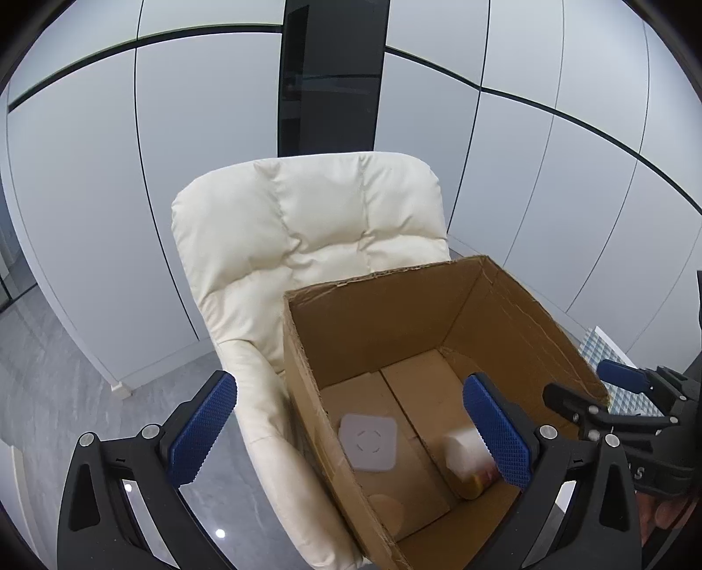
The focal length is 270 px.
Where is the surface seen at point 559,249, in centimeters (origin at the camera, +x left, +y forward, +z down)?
(-107.0, 105.1, -23.8)

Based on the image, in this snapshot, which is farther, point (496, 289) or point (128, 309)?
point (128, 309)

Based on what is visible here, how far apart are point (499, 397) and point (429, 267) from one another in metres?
0.24

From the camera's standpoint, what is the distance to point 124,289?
1.850 feet

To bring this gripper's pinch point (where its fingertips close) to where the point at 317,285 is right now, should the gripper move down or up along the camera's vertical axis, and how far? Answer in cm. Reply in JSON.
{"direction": "up", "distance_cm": 4.5}

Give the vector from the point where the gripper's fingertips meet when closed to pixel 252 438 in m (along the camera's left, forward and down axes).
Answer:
(0.100, 0.110, 0.114)

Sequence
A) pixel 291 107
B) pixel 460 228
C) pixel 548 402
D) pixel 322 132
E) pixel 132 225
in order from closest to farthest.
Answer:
1. pixel 548 402
2. pixel 132 225
3. pixel 291 107
4. pixel 322 132
5. pixel 460 228

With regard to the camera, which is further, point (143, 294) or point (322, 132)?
point (322, 132)

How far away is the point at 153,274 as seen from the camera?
615 mm

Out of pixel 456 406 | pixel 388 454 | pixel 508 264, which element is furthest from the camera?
pixel 508 264

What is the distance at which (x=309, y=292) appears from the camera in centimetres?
25.6

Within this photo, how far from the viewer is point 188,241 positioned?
31.1 centimetres

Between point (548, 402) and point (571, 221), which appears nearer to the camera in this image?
point (548, 402)

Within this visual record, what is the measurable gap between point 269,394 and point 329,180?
346 millimetres

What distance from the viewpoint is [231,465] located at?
632 millimetres

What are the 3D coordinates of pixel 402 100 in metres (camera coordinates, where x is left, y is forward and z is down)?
(-0.195, 0.791, -0.721)

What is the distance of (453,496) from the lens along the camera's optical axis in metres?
0.28

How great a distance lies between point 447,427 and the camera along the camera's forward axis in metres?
0.37

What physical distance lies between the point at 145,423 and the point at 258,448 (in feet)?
2.64

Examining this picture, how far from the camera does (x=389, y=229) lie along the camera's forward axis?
0.51 metres

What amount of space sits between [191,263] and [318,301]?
0.637ft

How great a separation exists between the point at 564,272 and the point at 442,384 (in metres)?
1.18

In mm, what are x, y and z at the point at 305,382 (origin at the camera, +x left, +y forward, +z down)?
(32, 190, 64)

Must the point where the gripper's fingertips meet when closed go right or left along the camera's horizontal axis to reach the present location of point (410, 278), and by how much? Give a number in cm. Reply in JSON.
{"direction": "right", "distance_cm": 7.3}

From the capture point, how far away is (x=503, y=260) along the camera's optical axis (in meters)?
1.36

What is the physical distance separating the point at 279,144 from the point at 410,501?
83.8 cm

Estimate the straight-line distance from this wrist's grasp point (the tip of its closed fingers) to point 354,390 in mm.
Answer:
295
